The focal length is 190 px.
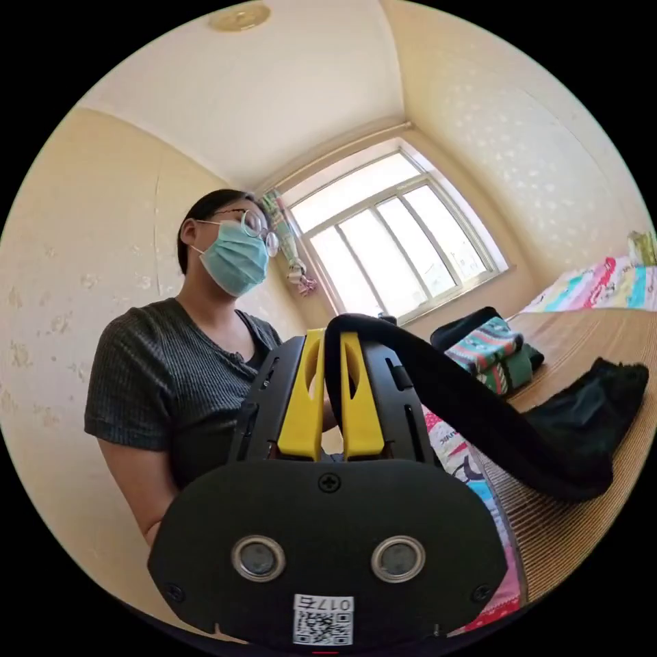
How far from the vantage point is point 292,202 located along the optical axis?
2.228 meters

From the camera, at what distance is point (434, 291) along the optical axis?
1794mm

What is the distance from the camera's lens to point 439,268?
1764 millimetres

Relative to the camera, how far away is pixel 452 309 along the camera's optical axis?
1.547 metres

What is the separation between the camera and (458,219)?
5.320ft

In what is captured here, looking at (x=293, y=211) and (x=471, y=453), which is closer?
(x=471, y=453)

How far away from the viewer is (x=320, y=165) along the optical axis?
188.5 cm

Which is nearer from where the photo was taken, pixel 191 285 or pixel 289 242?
pixel 191 285

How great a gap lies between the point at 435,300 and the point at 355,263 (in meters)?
0.947

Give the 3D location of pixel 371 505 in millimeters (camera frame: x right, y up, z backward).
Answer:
(12, -45, -38)

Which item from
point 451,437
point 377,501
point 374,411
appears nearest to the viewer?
point 377,501

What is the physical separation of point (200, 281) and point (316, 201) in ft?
7.990

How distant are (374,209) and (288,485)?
2.450m

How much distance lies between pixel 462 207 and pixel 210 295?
2.456 meters

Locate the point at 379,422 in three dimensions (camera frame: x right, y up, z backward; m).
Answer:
(0.020, -0.033, -0.066)

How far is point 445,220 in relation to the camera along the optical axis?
5.548 ft

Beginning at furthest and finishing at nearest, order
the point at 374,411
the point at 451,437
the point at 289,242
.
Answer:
1. the point at 289,242
2. the point at 451,437
3. the point at 374,411

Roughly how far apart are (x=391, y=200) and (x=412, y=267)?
89.2 centimetres

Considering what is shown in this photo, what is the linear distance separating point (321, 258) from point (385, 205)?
1001 millimetres

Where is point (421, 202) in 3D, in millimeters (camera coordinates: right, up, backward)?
(1098, 1555, -1755)

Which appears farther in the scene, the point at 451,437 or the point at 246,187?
the point at 246,187

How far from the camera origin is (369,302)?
2009mm

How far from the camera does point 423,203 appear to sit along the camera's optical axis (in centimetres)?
174.8
